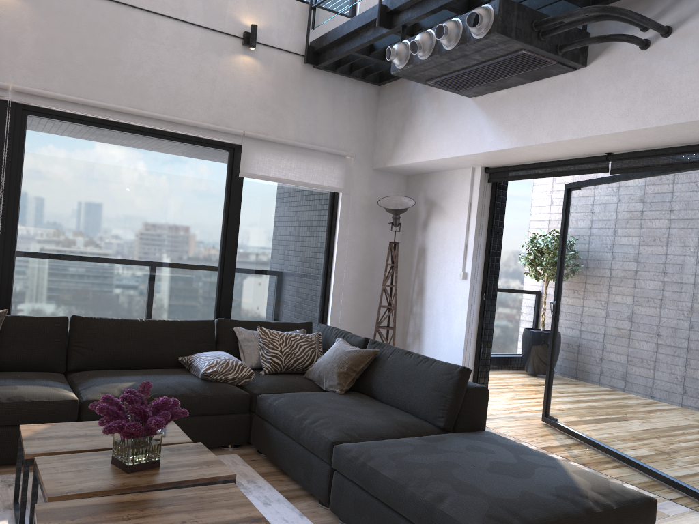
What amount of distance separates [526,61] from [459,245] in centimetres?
177

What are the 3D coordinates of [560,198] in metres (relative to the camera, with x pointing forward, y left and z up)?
(8.10, -2.83, 0.98)

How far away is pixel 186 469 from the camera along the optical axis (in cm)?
231

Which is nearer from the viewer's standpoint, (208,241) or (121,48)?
(121,48)

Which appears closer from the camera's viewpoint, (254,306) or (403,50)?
(403,50)

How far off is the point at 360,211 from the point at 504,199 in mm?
1263

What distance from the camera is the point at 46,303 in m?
4.25

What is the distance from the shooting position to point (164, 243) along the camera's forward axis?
4.65 meters

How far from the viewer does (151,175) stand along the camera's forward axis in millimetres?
4563

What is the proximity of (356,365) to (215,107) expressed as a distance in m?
2.32

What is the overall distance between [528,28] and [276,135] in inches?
91.0

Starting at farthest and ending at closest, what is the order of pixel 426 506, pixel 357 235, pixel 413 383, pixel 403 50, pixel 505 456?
pixel 357 235 > pixel 403 50 > pixel 413 383 > pixel 505 456 > pixel 426 506

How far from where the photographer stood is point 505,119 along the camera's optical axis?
409 centimetres

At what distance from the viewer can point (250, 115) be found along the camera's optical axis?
485cm

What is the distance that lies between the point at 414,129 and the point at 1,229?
313 centimetres

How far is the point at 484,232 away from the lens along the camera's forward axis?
4.89m

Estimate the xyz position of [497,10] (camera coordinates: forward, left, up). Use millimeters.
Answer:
(3195, -780, 1377)

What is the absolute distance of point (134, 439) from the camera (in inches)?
87.3

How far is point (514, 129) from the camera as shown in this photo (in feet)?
13.2

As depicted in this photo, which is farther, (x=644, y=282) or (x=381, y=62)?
(x=381, y=62)

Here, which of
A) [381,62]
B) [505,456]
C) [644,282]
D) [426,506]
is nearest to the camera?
[426,506]

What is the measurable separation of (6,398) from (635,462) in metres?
3.86

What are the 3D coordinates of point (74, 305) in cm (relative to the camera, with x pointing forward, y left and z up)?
(435, 197, -24)
